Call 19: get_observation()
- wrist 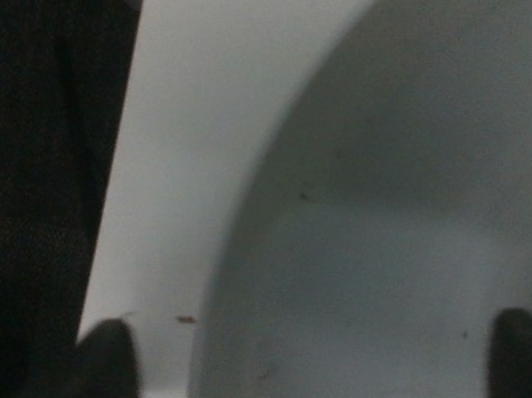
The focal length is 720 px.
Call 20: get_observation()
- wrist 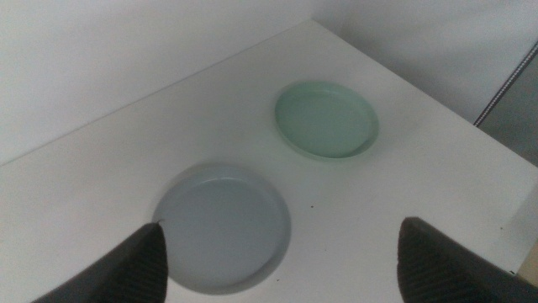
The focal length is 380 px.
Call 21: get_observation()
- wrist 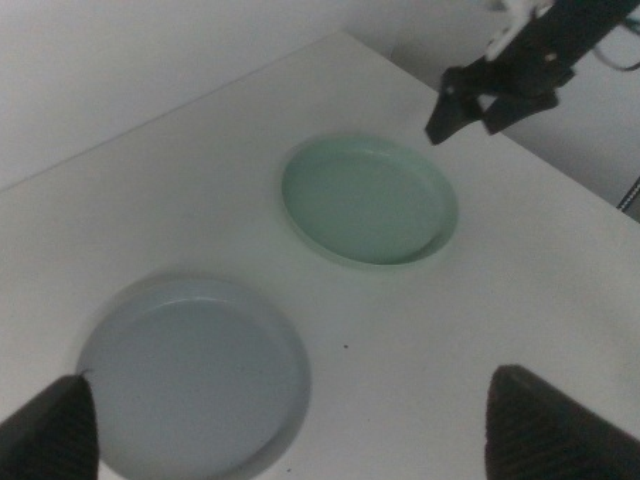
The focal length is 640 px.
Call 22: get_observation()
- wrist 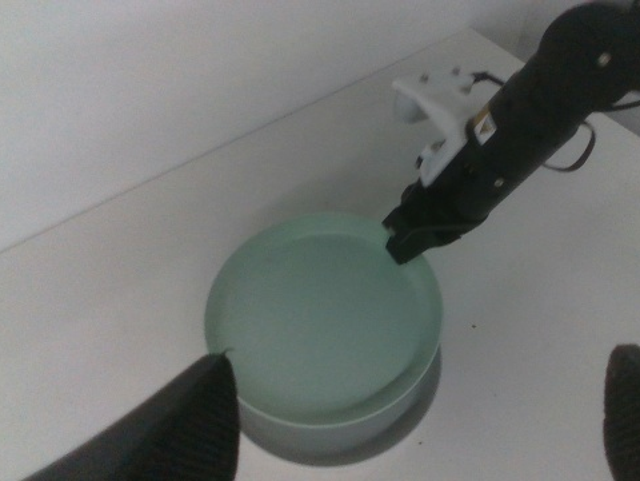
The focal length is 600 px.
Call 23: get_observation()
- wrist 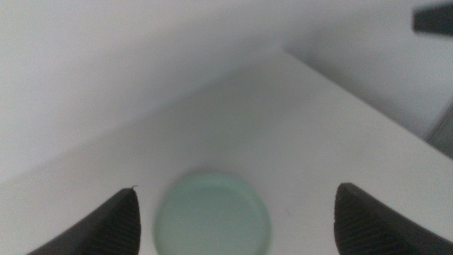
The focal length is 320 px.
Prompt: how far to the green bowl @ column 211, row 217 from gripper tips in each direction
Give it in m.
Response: 0.029 to the left, 0.271 down, 0.349 forward

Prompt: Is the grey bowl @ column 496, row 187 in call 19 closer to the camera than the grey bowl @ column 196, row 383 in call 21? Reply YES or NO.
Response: YES

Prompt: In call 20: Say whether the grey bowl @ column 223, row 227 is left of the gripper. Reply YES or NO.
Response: YES

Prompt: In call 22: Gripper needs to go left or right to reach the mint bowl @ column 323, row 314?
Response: left

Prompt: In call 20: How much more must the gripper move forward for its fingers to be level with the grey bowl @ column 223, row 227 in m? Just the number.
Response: 0.351

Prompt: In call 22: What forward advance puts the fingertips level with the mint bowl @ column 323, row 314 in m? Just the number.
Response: 0.341

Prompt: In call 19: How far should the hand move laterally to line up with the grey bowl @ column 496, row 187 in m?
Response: 0.036 to the right

